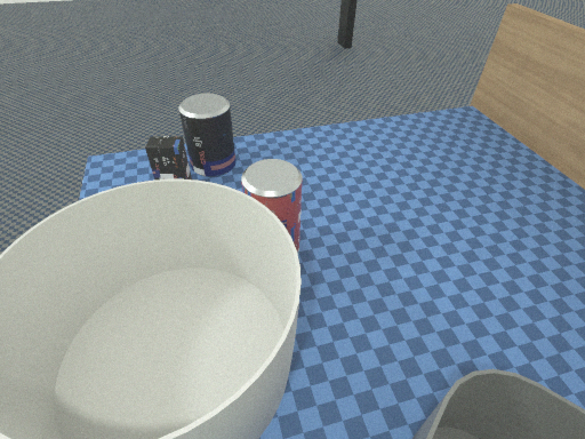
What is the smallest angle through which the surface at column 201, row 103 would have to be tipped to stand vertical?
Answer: roughly 90°
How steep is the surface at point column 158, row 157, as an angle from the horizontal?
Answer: roughly 90°
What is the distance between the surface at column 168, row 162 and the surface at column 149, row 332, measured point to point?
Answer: roughly 9.4 in
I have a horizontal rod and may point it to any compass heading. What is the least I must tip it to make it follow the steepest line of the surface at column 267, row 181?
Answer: roughly 0°
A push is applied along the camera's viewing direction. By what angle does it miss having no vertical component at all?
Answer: roughly 44°
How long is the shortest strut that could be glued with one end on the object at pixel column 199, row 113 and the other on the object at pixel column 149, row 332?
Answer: roughly 6.9 in
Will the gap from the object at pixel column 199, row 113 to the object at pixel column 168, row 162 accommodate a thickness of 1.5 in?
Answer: no
